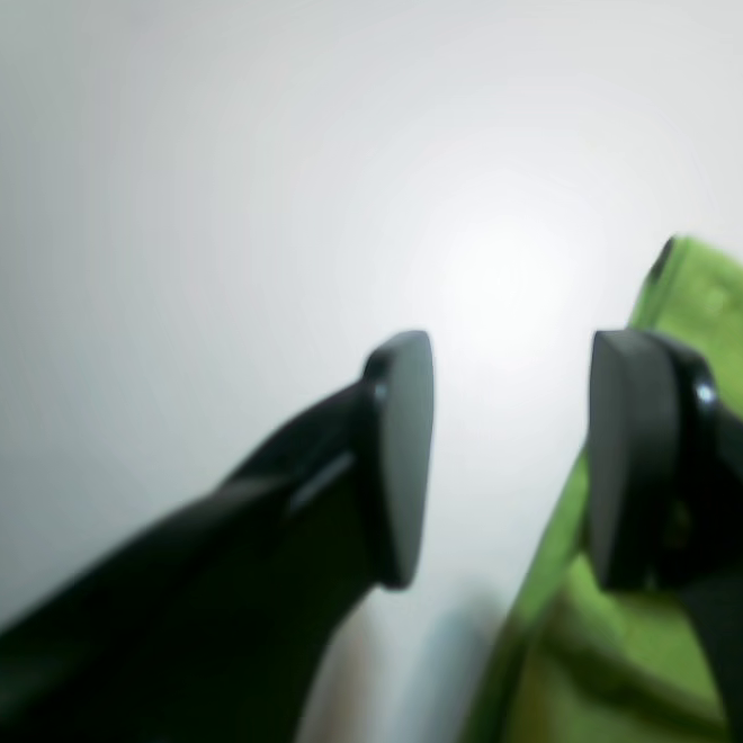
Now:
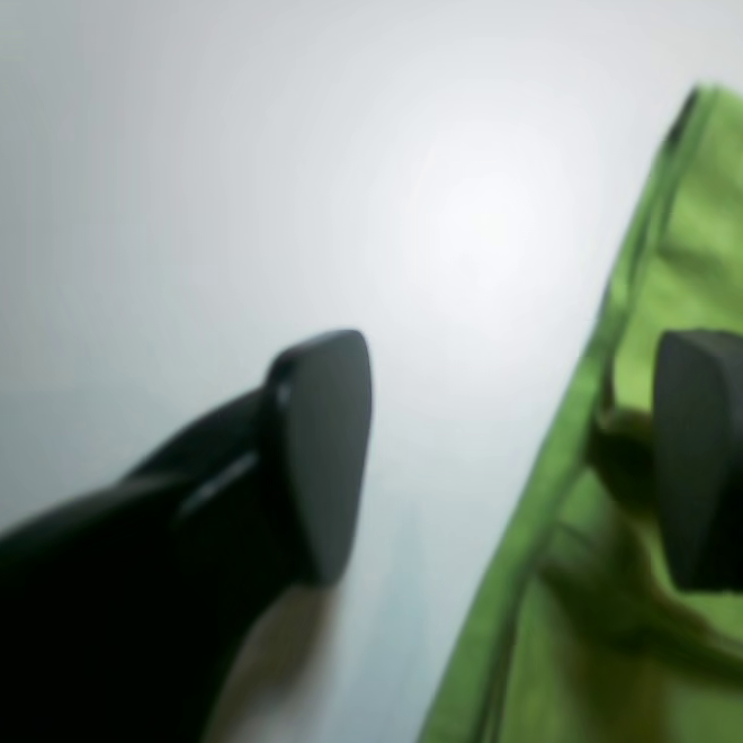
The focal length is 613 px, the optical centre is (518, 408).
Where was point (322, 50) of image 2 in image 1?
[365, 208]
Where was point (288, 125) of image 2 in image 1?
[337, 270]
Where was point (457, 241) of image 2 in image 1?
[474, 363]
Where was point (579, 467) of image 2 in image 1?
[574, 551]
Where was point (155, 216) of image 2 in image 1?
[230, 348]
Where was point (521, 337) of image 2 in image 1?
[528, 442]
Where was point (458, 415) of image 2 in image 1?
[476, 510]
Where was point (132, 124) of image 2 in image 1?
[213, 273]
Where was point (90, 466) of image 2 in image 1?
hidden
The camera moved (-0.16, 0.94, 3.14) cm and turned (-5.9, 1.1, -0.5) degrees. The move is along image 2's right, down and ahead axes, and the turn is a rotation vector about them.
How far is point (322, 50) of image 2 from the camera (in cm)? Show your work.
Same point in image 1: (365, 208)
Lens distortion: small
With the camera's turn undone = (365, 208) rotated by (5.9, -1.1, 0.5) degrees = (348, 133)
Shift in y = 133 - 50 = 83 px
Pixels from centre = 133 - 408 = -275 px
Depth = (focal length × move down - pixels from centre × move ahead) / shift = (613 × 0.94 - (-275) × 3.14) / 83 = (576.22 - (-863.5)) / 83 = 1439.72 / 83 = 17.3 cm
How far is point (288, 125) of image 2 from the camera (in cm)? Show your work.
Same point in image 1: (337, 270)
Lens distortion: small
With the camera's turn undone = (337, 270) rotated by (5.9, -1.1, 0.5) degrees = (320, 199)
Shift in y = 199 - 125 = 74 px
Pixels from centre = 199 - 408 = -209 px
Depth = (focal length × move down - pixels from centre × move ahead) / shift = (613 × 0.94 - (-209) × 3.14) / 74 = (576.22 - (-656.26)) / 74 = 1232.48 / 74 = 16.7 cm
